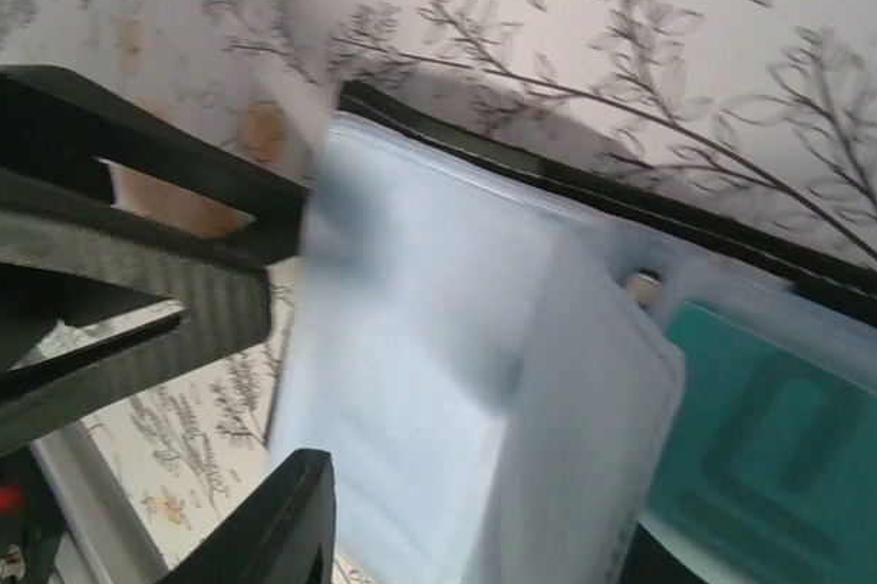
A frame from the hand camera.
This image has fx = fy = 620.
The teal credit card appears at a camera distance of 84 millimetres.
The arm's lateral step to align the jaws with the teal credit card is 55 millimetres right.
